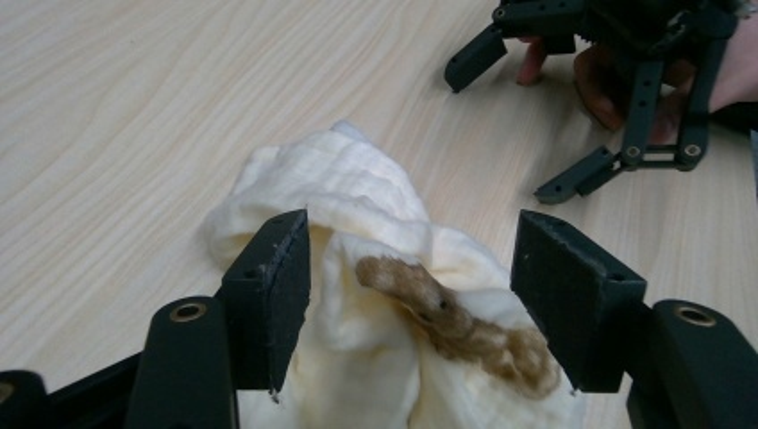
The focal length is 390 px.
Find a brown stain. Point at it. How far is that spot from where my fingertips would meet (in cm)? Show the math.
Where the fingertips would meet: pixel (412, 240), depth ≈ 11.4 cm
Brown stain: pixel (512, 354), depth ≈ 11.7 cm
Ahead = object depth - fingertip depth = 11.7 - 11.4 = 0.3 cm
Right of the fingertips ≈ 3.1 cm
Down from the fingertips ≈ 3.5 cm
Distance = √(ahead² + right² + down²) = √(0.3² + 3.1² + 3.5²) = 4.7 cm
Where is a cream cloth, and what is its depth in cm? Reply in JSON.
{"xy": [372, 379], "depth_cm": 12.8}
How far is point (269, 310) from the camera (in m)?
0.068
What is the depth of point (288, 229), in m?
0.088
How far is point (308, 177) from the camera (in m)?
0.162
